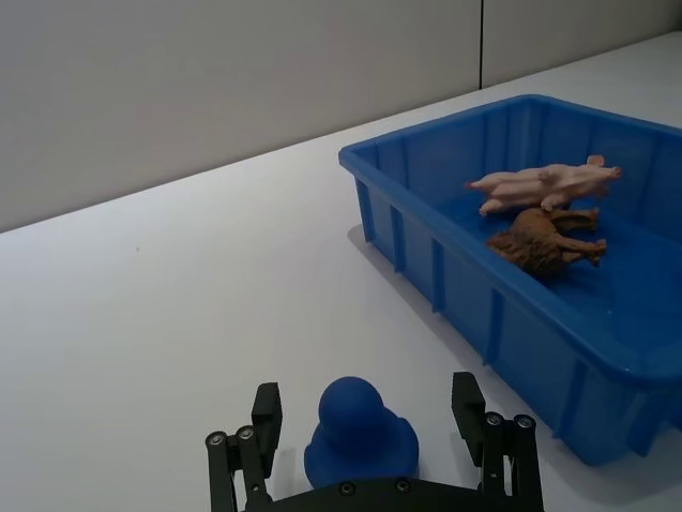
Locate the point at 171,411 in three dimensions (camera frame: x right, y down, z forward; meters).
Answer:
(-0.088, 0.081, 0.219)

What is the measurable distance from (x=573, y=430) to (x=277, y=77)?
17.94 inches

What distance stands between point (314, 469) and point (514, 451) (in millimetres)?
75

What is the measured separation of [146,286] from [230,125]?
0.837ft

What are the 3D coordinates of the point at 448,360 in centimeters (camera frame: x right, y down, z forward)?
(5.6, 5.5, 22.3)

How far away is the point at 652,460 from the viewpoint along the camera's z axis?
0.563 feet

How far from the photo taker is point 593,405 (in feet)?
0.50

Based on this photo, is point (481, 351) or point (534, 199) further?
point (534, 199)

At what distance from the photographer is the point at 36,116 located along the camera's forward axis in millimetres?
403

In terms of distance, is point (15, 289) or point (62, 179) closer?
point (15, 289)

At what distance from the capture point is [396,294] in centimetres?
27.1

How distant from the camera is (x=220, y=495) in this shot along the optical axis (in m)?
0.14

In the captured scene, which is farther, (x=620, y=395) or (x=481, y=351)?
(x=481, y=351)

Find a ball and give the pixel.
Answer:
(357, 432)

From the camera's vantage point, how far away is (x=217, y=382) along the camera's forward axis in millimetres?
230

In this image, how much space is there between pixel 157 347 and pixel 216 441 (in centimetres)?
12.2

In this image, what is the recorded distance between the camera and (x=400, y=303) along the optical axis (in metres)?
0.26

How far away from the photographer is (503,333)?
0.640ft
